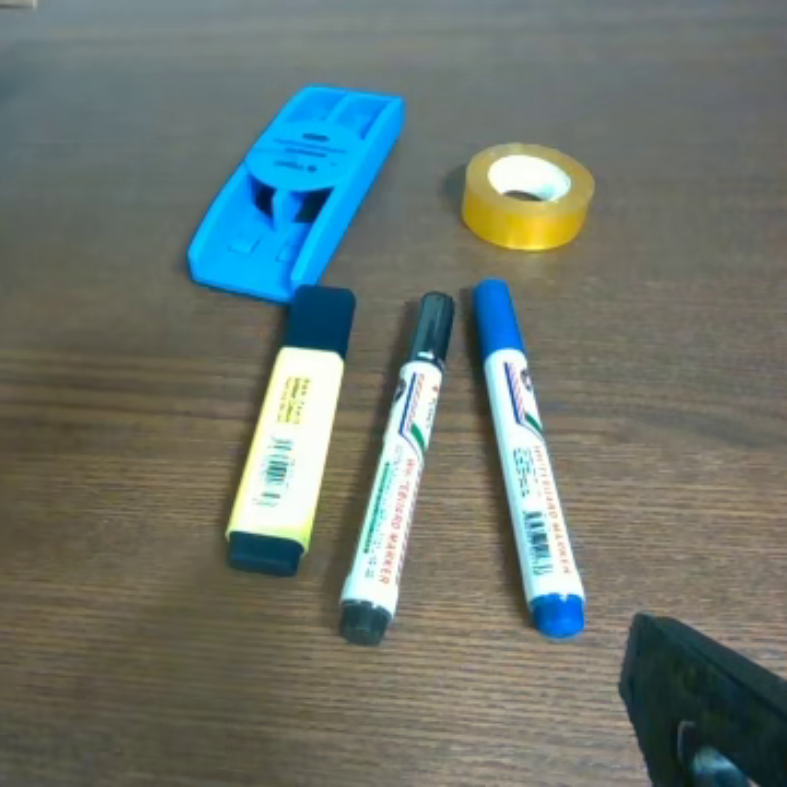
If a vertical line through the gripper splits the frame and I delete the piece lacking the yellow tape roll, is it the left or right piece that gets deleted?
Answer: left
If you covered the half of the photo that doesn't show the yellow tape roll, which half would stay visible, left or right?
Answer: right
